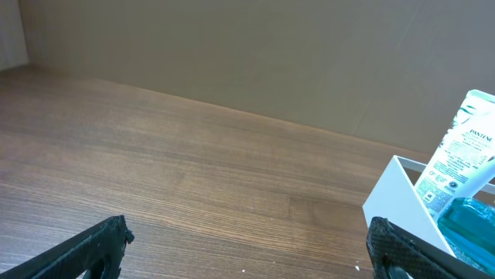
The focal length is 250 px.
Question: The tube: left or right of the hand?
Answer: right

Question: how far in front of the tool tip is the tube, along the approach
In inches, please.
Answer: 7

